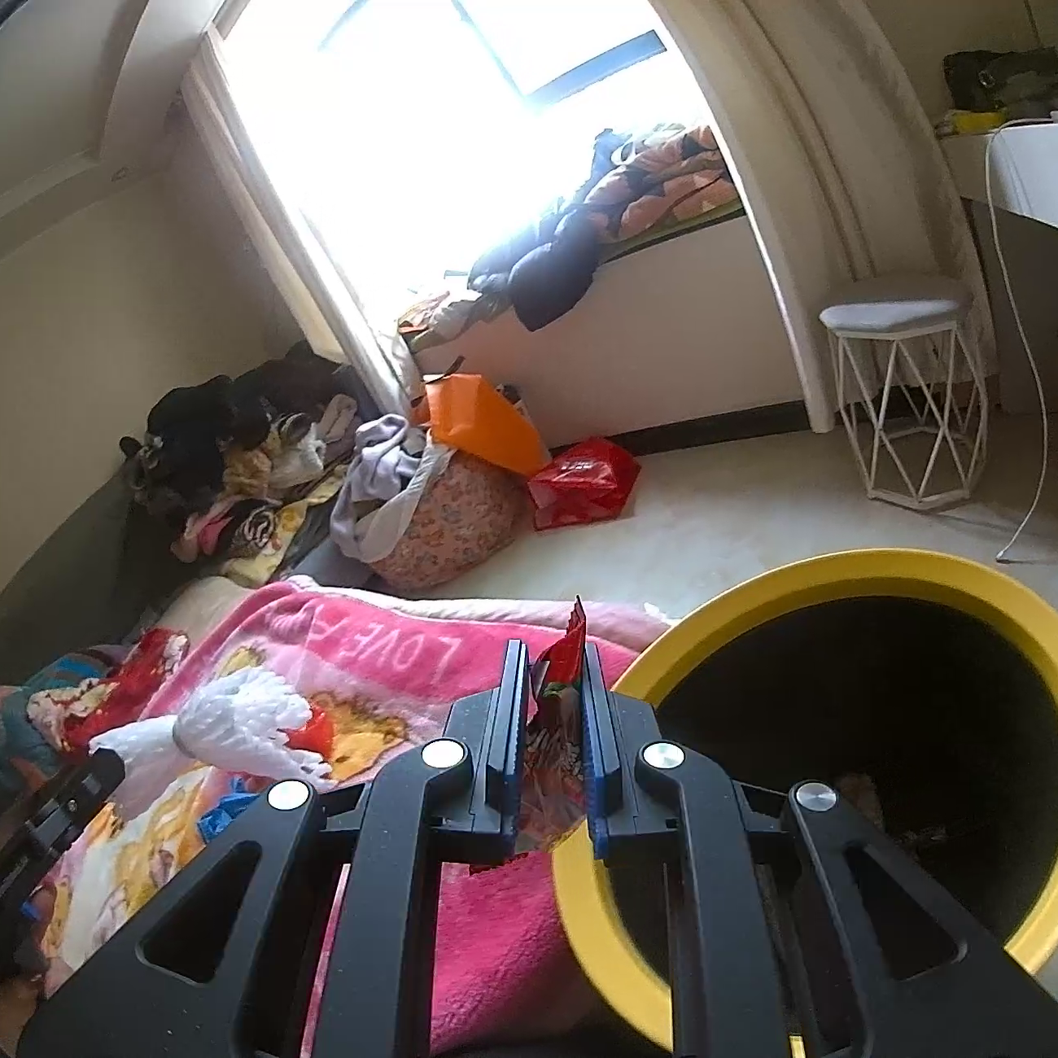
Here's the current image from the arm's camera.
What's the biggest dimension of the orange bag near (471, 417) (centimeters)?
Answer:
40.3 centimeters
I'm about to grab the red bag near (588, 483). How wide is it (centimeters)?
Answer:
35.3 centimeters
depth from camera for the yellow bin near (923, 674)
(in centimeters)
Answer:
22.9 centimeters
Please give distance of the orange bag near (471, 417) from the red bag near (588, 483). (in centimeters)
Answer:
41.3 centimeters
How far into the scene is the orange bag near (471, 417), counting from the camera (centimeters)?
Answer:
149.6 centimeters
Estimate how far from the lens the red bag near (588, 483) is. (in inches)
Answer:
58.4 inches
